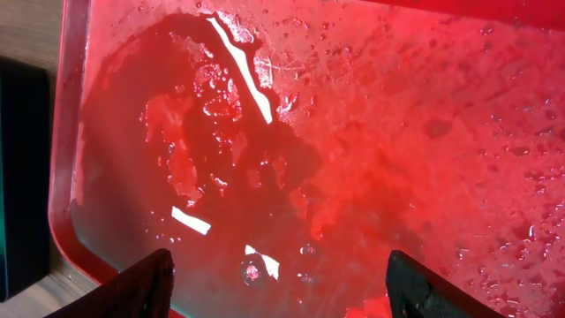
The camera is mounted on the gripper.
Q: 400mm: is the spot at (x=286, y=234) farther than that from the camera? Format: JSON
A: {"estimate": false}
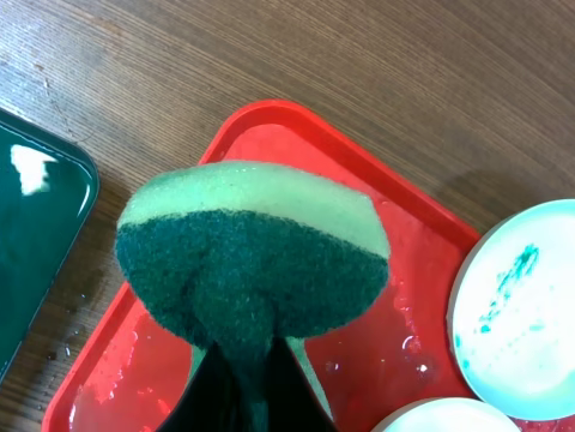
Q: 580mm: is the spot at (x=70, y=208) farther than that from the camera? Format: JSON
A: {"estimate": false}
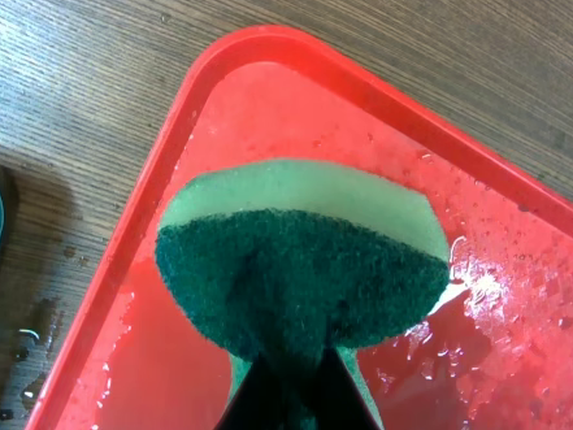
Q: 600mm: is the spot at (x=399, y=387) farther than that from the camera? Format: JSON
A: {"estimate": false}
